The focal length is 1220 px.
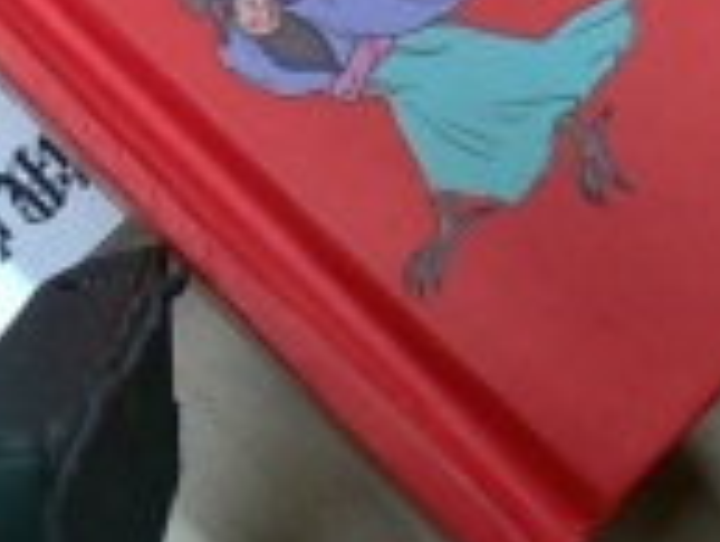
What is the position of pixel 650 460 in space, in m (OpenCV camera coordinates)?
(0.019, 0.013, 0.081)

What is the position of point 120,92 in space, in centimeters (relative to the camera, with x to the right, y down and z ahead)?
(-1.8, -1.3, 9.0)

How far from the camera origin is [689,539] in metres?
0.114

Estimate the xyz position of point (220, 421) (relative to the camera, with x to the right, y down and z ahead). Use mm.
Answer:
(-14, 15, 123)

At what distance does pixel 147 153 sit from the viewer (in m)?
0.089

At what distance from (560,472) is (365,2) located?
37 mm

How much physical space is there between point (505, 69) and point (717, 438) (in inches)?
1.93

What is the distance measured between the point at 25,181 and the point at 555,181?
0.058 metres

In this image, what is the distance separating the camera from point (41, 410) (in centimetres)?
7.1

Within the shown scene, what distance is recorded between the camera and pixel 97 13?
91mm

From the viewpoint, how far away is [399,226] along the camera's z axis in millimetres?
85

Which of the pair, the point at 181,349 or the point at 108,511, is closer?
the point at 108,511

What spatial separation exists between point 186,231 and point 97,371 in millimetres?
14

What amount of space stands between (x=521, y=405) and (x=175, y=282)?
0.033m

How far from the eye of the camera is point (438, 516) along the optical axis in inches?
3.20

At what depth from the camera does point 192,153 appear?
88 millimetres

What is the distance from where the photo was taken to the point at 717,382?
81 millimetres

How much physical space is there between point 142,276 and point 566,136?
0.032m

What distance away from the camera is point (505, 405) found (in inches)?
3.23
